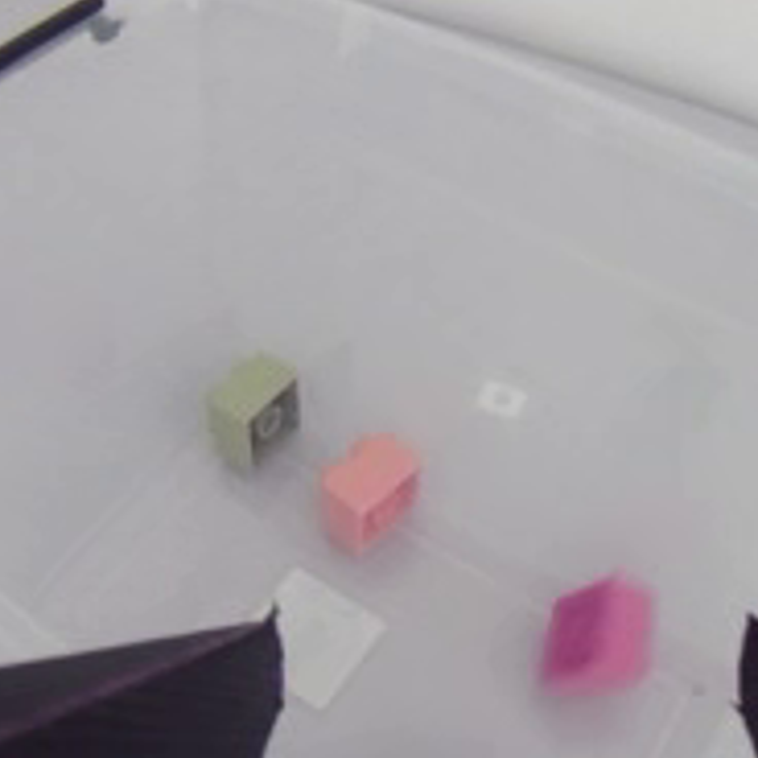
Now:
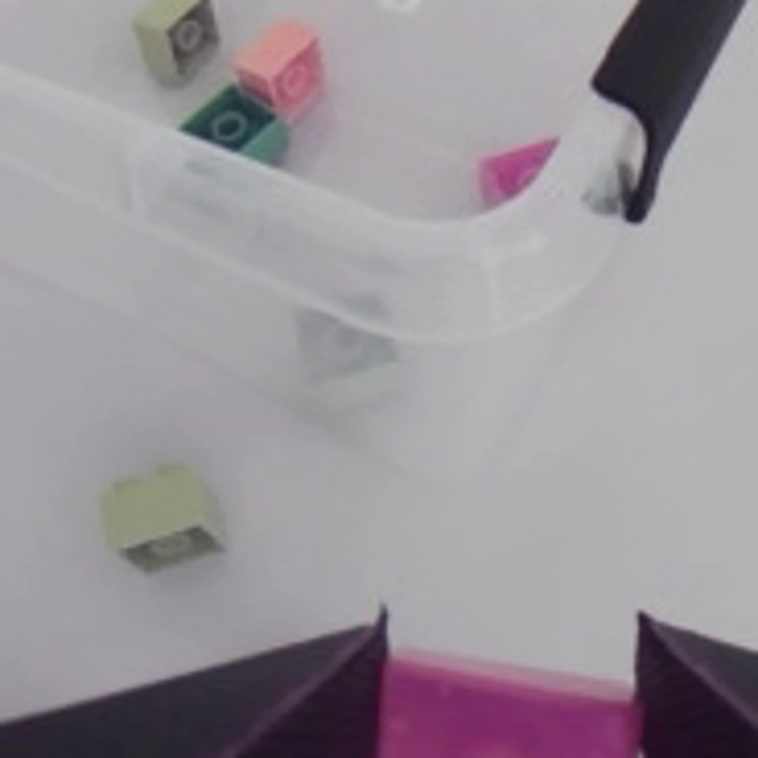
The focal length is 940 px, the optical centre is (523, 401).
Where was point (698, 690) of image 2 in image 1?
on the gripper
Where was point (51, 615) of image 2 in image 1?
out of view
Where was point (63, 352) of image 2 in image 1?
out of view
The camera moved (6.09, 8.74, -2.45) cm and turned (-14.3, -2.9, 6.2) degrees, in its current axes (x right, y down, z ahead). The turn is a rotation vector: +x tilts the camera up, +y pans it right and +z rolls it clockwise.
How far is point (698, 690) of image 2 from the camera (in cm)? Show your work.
Same point in image 1: it moves with the camera, so can't triangulate
Depth ≈ 7.9 cm
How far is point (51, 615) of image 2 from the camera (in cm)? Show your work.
Same point in image 1: out of view, so can't triangulate
Depth ≈ 28.0 cm
